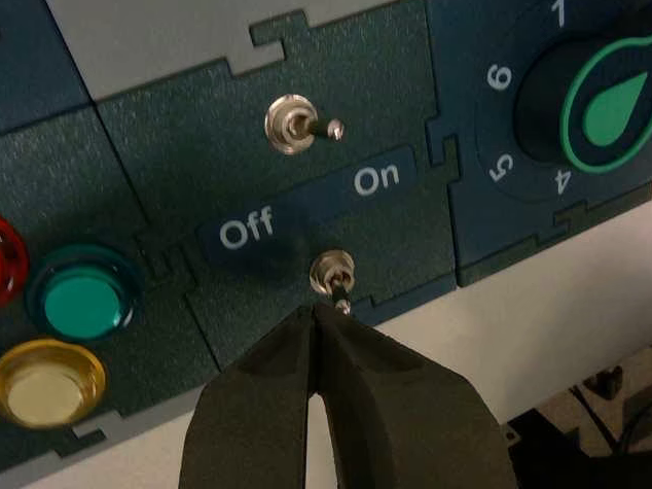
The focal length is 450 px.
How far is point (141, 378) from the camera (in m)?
0.15
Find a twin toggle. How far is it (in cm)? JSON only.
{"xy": [292, 124], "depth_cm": 13.1}
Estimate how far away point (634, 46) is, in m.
0.14
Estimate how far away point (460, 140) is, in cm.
15.4
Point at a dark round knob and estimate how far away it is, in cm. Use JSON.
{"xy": [604, 113], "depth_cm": 14.2}
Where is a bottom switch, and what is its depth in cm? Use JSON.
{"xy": [333, 273], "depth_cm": 15.4}
